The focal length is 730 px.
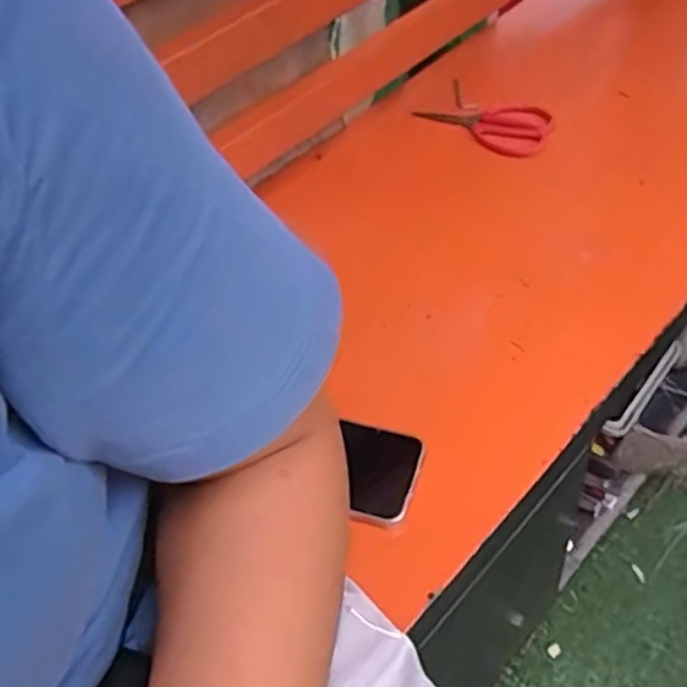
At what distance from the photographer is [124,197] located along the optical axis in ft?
0.65

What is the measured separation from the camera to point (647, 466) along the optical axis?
95.4 cm

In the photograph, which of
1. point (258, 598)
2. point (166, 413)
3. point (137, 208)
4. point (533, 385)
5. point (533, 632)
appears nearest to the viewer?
point (137, 208)

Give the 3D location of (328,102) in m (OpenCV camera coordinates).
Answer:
(-0.017, -0.279, 0.834)

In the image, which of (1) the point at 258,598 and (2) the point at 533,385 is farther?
(2) the point at 533,385

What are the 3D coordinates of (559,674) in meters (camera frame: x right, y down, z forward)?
(0.265, 0.405, 0.905)

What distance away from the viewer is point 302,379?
0.26 meters

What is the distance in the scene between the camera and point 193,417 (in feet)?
0.81

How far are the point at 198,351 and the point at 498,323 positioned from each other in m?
0.46

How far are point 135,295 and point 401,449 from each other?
39.0cm

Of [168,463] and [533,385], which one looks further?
[533,385]

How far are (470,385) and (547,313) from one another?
101mm

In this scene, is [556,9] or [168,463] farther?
[556,9]

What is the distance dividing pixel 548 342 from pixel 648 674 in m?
0.52

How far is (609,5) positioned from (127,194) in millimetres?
993

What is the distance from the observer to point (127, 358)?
8.74 inches

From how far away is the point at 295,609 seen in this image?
273 mm

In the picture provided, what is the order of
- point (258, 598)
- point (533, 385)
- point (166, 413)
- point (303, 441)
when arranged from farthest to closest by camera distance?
1. point (533, 385)
2. point (303, 441)
3. point (258, 598)
4. point (166, 413)

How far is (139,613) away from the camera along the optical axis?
32.6 centimetres

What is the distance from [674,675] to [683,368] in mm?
418

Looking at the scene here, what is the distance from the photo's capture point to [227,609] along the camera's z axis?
0.880ft

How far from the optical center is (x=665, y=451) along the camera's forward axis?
0.92m

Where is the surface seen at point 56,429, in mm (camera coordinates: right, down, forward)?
(-83, 25, 218)
